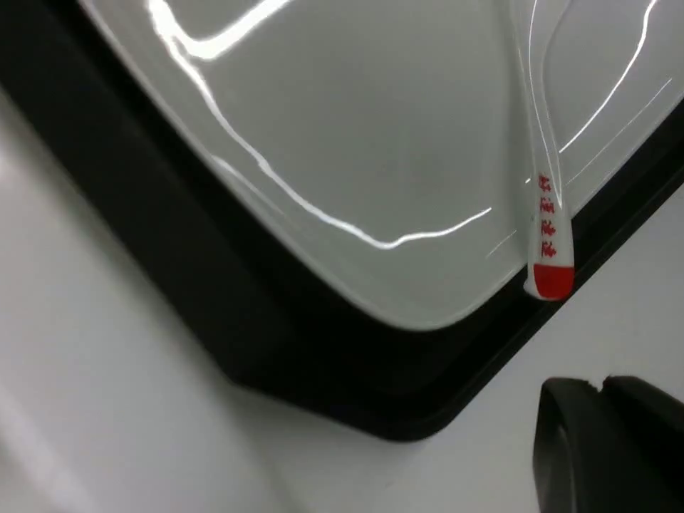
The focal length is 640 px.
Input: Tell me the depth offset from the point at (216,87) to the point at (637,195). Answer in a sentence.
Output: Relative to the point at (216,87), the point at (637,195) is further back by 5.3 cm.
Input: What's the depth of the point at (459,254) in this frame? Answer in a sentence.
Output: The z-distance from the camera to the point at (459,254) is 25.8 cm.
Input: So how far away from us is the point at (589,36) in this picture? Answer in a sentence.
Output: The depth of the point at (589,36) is 28.7 cm.
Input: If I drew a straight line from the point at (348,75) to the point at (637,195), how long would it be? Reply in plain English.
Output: Straight-line distance, the point at (348,75) to the point at (637,195): 14.2 cm.
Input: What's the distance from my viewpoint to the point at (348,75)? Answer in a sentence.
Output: The distance from the camera to the point at (348,75) is 25.2 cm.
